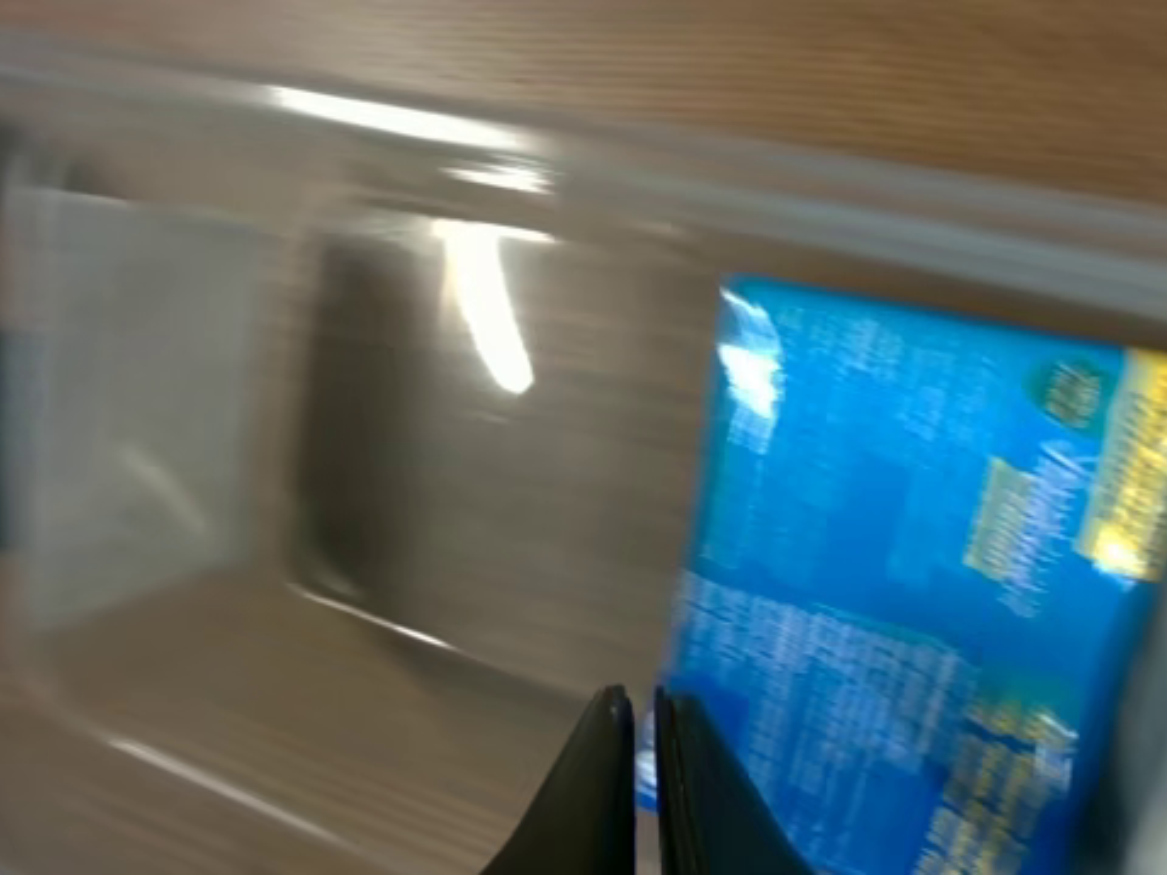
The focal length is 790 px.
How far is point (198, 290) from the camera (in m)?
0.217
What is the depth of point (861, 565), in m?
0.141
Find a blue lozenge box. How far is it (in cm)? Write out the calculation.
Position in the image: (954, 460)
Opposite edges: (688, 555), (1133, 638)
Size in pixels = √((1133 - 688)² + (638 - 555)²) = 453 px
Physical size ≈ 7.7 cm
Distance from the camera = focal length × physical size / size in pixels = 790 × 7.7 / 453 = 13.4 cm
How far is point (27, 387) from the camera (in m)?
0.239
